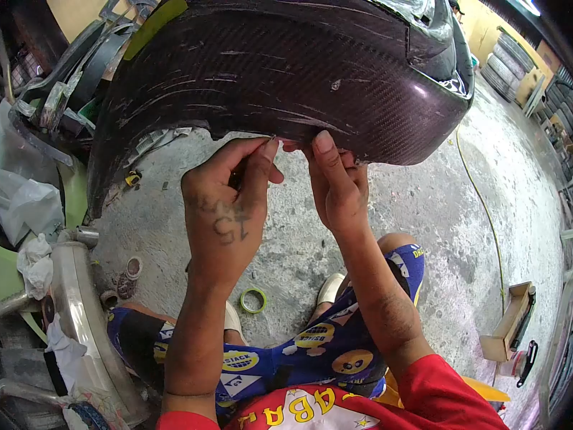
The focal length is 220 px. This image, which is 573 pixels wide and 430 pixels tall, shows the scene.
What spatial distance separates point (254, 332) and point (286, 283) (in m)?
0.223

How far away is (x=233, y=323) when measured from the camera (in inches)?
26.90

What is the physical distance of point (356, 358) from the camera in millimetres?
335

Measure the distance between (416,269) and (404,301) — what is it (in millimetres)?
91

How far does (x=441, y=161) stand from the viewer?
1.033m

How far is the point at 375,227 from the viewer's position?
2.879 feet

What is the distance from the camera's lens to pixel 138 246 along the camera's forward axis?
0.847m

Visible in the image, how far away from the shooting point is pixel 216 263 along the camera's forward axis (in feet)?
0.530

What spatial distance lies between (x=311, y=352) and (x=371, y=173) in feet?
2.757

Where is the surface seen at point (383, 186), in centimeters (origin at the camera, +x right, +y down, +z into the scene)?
(44.9, -13.5, 94.8)

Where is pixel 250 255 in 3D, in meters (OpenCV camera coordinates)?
(-0.029, 0.032, 0.174)

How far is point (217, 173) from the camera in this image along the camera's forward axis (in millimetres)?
153

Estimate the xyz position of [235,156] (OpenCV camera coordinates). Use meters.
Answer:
(-0.040, -0.047, 0.169)

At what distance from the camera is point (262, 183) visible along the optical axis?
0.178 metres

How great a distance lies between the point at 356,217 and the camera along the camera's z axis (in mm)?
223

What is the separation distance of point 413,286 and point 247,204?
0.327m
